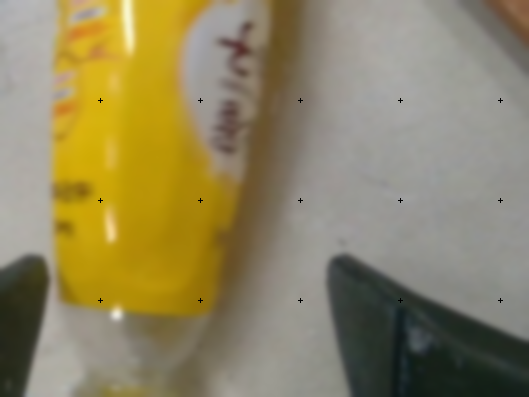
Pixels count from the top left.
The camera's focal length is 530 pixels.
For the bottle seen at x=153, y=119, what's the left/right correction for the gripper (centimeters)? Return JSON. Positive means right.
{"right_cm": -0.8}
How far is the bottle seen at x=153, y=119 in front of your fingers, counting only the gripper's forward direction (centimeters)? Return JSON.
{"result_cm": 2.1}
